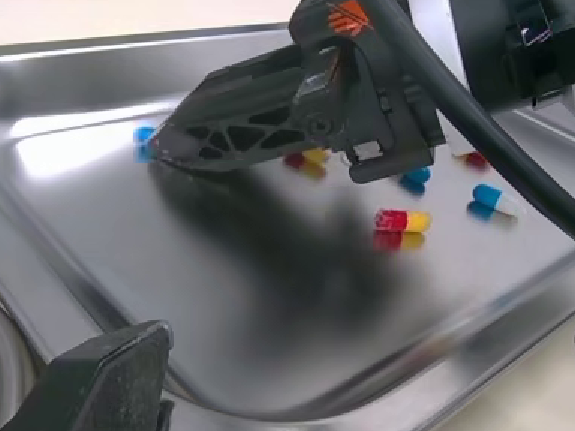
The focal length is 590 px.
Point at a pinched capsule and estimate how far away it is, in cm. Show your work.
Position in the image: (390, 222)
Endpoints: (375, 221), (430, 221)
Span in the image = 430 - 375 = 55 px
Real span: about 2.0 cm
Depth = focal length * real span / span in the image = 590 * 2.0 / 55 = 21.5 cm
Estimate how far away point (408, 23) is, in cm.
9.7
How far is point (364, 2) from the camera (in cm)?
9.8
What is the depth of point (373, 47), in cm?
15.2
